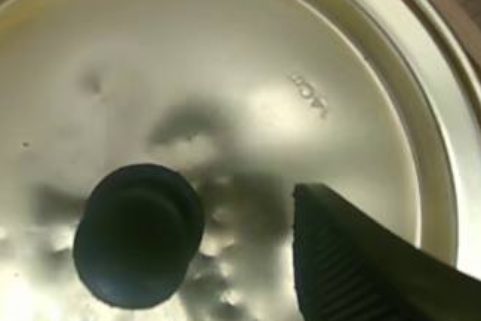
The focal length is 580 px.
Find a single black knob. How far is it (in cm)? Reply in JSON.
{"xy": [138, 234], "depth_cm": 11.3}
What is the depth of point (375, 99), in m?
0.143
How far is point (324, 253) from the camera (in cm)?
10.1
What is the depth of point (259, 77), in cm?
14.3
